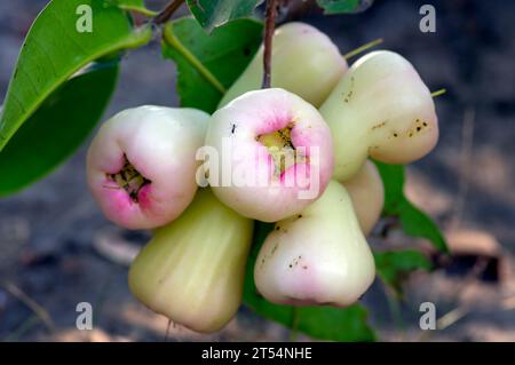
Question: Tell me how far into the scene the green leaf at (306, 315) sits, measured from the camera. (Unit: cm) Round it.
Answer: 59 centimeters

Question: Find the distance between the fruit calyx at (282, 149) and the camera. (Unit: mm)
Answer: 451 millimeters

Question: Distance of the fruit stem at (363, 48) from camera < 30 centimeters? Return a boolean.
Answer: false

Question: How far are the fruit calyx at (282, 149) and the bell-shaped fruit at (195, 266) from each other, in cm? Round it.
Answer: 6 centimeters

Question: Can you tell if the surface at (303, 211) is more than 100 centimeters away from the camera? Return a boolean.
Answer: false

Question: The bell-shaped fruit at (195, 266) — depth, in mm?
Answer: 481 millimeters

